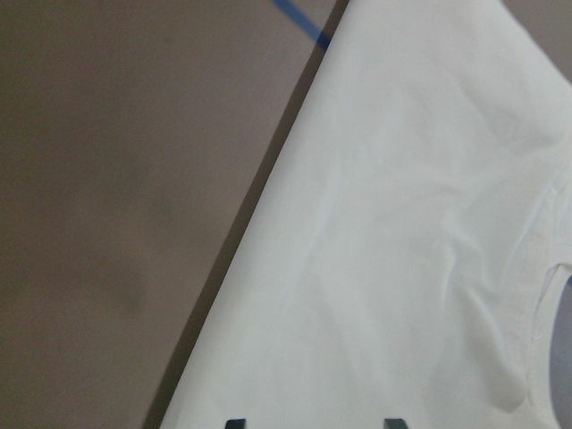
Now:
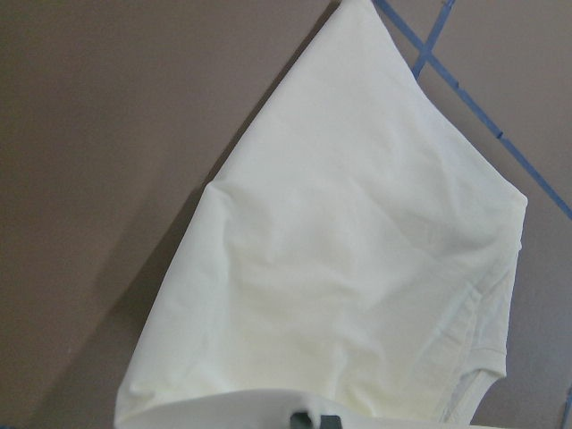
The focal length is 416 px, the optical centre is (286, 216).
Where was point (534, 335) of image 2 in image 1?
out of view
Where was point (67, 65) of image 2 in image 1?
out of view
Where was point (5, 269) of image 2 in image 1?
out of view
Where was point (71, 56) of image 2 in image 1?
out of view
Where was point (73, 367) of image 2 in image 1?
out of view
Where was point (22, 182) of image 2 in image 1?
out of view
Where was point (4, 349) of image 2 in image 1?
out of view
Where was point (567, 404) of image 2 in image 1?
out of view
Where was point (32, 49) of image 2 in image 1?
out of view
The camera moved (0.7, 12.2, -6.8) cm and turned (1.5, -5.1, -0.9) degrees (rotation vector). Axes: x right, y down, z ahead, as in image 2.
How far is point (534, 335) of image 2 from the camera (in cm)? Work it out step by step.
In image 1: out of view, so can't triangulate
Depth ~ 46.0 cm
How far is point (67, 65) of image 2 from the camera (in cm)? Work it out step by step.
In image 1: out of view, so can't triangulate
Depth ~ 24.6 cm
